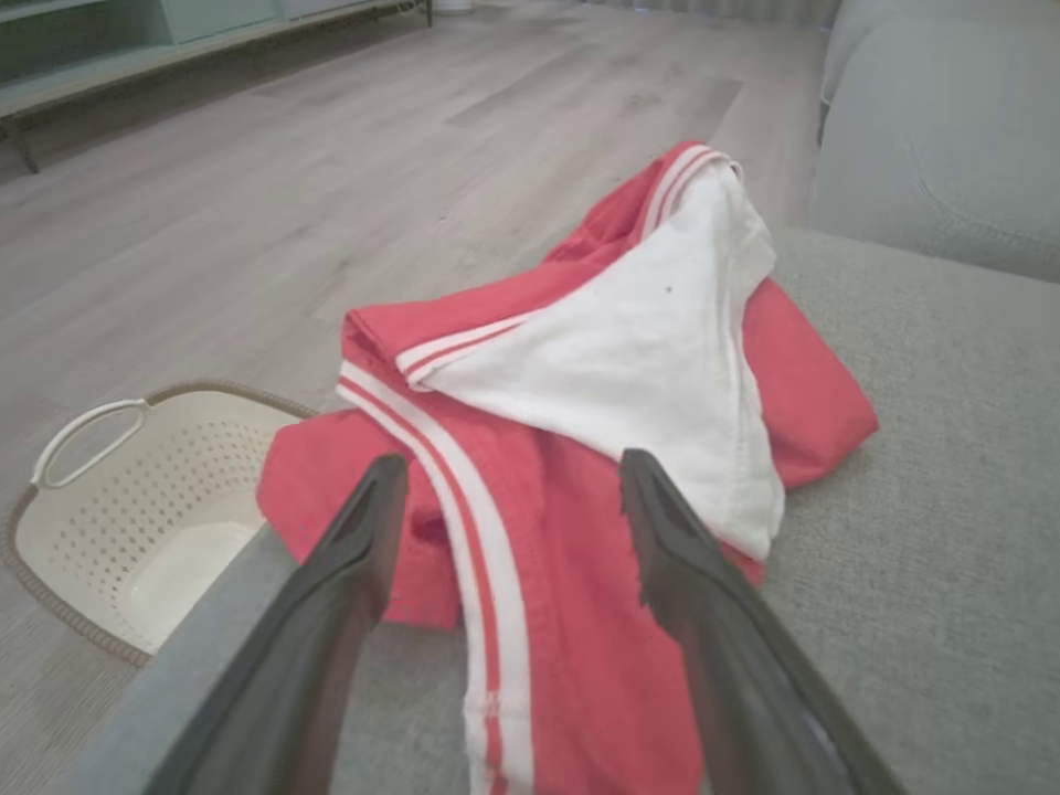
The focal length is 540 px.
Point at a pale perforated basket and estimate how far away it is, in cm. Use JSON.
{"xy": [136, 497], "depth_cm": 53.3}
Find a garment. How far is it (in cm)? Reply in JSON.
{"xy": [601, 364], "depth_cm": 17.0}
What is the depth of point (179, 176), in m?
1.274
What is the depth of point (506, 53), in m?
2.124
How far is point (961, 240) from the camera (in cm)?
42.5
